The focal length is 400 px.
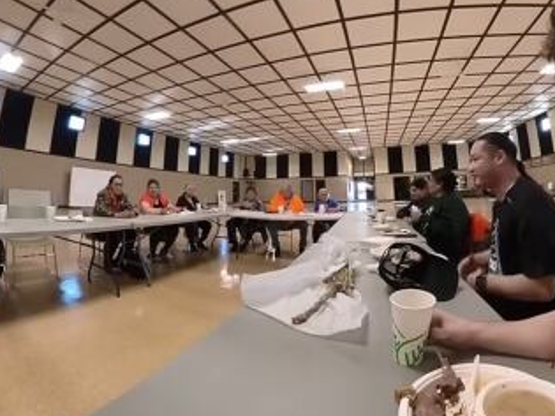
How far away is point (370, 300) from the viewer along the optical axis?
4.40 feet

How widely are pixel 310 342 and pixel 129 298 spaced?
3307 mm

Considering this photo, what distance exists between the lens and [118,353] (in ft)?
9.04

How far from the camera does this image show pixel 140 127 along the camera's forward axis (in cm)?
1103

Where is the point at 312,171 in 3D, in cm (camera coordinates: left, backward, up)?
(-138, -1450, 150)

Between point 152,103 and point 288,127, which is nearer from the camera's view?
point 152,103

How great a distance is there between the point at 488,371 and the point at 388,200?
43.5ft

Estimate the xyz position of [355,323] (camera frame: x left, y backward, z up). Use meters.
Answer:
(-0.21, -1.08, -0.28)

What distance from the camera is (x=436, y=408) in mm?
746

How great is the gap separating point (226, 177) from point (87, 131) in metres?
5.99

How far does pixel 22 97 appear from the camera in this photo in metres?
8.23

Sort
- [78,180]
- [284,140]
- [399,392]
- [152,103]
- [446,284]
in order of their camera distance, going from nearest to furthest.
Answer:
[399,392], [446,284], [152,103], [78,180], [284,140]

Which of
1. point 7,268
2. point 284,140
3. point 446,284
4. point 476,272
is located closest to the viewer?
point 446,284

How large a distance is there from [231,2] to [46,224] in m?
2.71

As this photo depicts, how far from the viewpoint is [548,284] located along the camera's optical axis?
163 cm

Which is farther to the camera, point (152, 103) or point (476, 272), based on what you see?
point (152, 103)

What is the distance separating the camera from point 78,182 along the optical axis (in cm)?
950

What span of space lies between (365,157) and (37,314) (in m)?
12.0

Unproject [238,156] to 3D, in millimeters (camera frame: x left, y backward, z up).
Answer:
(1368, -15377, 2190)

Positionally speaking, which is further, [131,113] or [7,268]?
[131,113]

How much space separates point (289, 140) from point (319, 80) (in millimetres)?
5484

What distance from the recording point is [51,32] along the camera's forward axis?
197 inches

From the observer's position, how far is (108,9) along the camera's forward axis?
4.23 m
